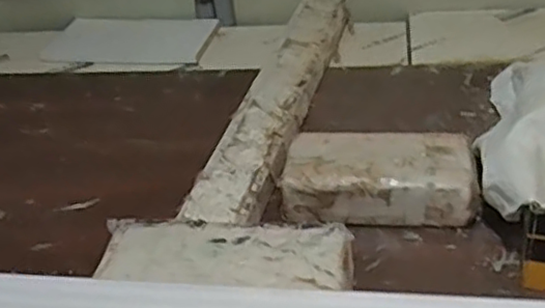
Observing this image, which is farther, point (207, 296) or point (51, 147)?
point (51, 147)

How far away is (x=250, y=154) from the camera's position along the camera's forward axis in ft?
2.724

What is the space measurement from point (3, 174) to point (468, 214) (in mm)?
625

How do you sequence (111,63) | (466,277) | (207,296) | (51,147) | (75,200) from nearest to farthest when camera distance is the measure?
(207,296) < (466,277) < (75,200) < (51,147) < (111,63)

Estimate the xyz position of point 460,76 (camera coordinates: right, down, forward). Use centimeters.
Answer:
(28.8, -11.9, 102.7)

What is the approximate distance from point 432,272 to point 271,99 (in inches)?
14.16

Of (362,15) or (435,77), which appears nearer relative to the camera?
(435,77)

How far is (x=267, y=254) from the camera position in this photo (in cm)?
57.1

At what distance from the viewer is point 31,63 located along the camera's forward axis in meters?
1.337

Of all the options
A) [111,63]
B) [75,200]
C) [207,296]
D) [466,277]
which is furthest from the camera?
[111,63]

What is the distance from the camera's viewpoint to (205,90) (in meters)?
1.087

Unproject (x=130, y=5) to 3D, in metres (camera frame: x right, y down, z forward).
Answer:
(-0.282, -0.294, 1.356)

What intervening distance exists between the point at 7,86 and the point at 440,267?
2.801 ft

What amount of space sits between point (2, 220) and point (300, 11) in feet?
2.060

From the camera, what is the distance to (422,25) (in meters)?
1.258

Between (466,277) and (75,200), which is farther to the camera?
(75,200)

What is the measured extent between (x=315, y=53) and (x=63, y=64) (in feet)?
1.739

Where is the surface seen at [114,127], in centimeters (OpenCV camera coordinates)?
(-24.5, -4.1, 105.0)

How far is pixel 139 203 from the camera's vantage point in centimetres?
83.8

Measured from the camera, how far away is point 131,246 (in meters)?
0.597

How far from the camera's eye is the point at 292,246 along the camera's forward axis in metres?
0.575

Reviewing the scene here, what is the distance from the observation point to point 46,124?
1064 mm

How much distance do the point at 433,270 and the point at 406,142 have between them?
0.160 meters
